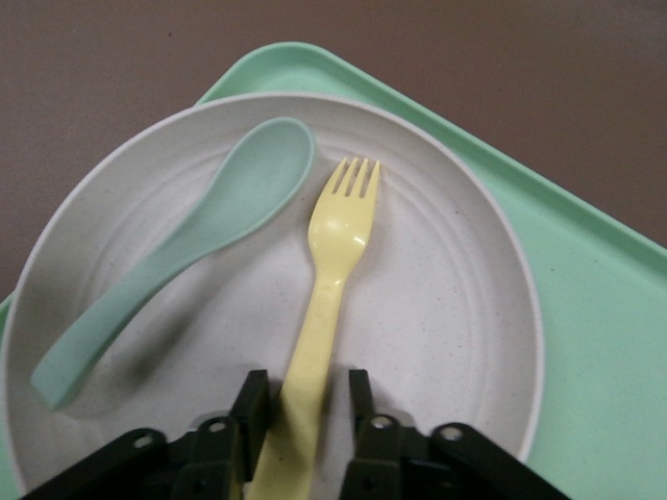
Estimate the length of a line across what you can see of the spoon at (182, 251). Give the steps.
True size ≈ 14.1 cm
Opposite edges: (40, 394), (306, 128)
Size in the image = sqrt((306 - 40)^2 + (394 - 128)^2) = 376 px
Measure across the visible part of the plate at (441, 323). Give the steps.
True size ≈ 19.5 cm
Opposite edges: (16, 287), (537, 302)
Size in the image = sqrt((537 - 16)^2 + (302 - 287)^2) = 521 px
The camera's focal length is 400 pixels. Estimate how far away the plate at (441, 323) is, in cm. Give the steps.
Distance from the camera = focal length * true size / size in the image = 400 * 19.5 / 521 = 15.0 cm
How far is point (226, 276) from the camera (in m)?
0.176
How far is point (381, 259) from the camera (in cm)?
17.4
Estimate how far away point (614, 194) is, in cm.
18.8
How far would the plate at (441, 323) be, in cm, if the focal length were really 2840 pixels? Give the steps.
Distance from the camera = focal length * true size / size in the image = 2840 * 19.5 / 521 = 106.3 cm
